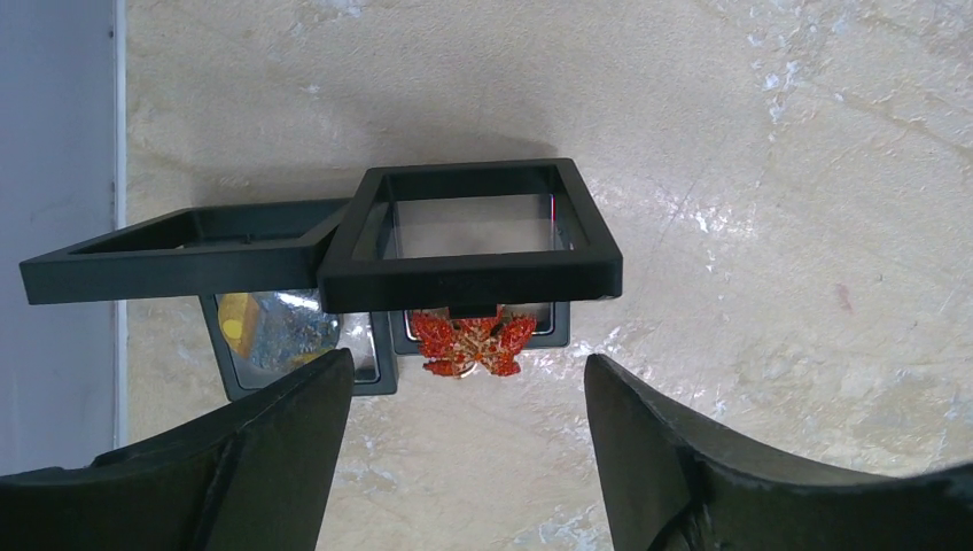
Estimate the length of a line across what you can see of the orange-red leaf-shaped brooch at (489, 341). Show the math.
Physical size ≈ 4.2 cm
Edges: (418, 345), (529, 340)
Apparent size = √((529 - 418)² + (345 - 340)²) = 111 px
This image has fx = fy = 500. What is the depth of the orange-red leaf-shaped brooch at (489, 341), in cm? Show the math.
Depth = focal length × physical size / apparent size = 500 × 4.2 / 111 = 18.9 cm
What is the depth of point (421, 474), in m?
0.232
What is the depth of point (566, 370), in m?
0.213
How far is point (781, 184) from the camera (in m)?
0.185
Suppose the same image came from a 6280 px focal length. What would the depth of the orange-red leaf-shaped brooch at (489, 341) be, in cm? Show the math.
Depth = focal length × physical size / apparent size = 6280 × 4.2 / 111 = 237.6 cm
